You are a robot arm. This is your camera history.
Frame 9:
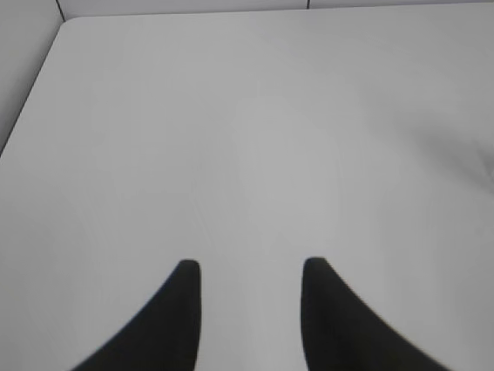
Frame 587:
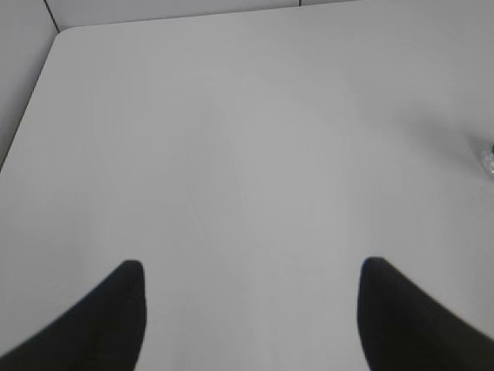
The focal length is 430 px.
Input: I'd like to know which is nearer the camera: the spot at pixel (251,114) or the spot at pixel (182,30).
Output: the spot at pixel (251,114)
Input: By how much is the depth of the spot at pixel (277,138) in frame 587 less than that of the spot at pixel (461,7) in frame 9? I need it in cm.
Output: 17.3 centimetres
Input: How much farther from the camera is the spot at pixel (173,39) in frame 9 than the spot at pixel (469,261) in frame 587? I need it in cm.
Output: 27.2 centimetres
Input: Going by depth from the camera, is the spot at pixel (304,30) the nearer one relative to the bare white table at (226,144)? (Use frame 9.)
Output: no
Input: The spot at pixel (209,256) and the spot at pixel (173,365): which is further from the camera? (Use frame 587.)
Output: the spot at pixel (209,256)
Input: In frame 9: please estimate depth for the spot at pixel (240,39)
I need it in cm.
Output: 64.5 centimetres
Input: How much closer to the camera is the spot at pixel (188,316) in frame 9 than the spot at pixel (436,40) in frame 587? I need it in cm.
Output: 49.6 centimetres
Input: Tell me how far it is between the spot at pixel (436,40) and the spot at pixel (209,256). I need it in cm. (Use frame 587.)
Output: 44.3 centimetres
